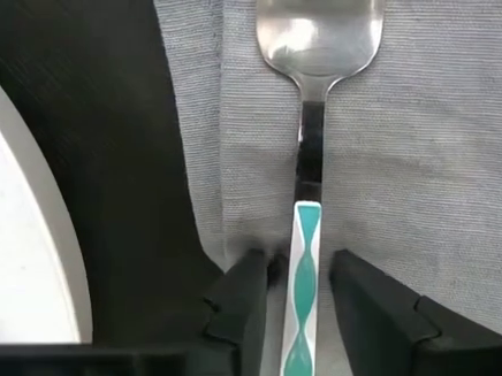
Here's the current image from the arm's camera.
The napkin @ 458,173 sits 4.8 cm from the gripper's fingertips.
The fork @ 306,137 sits 3.9 cm from the gripper's fingertips.
